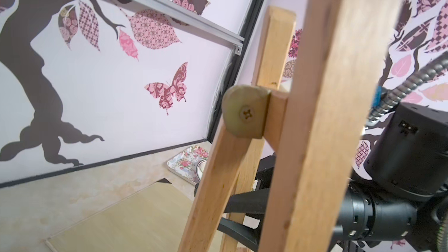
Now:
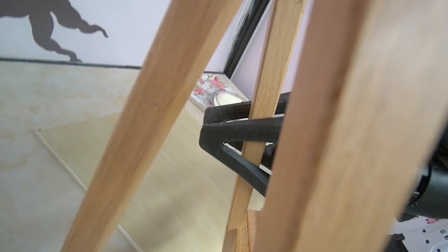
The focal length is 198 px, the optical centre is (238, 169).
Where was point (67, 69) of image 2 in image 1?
[72, 175]
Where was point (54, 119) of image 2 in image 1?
[60, 224]
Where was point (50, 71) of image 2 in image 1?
[58, 181]
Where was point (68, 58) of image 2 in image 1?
[72, 165]
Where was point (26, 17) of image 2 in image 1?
[40, 145]
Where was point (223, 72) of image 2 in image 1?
[206, 139]
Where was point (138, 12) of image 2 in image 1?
[127, 117]
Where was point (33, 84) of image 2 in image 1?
[44, 197]
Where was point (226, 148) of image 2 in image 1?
moved
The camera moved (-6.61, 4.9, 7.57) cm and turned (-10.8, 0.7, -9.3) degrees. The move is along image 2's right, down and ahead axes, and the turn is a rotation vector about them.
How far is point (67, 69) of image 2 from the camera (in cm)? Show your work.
Same point in image 1: (72, 175)
Lens distortion: small, but non-square pixels can throw off triangulation
Estimated depth: about 41.7 cm
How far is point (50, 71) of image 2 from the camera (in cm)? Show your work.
Same point in image 1: (58, 181)
Lens distortion: small, but non-square pixels can throw off triangulation
Estimated depth: about 39.2 cm
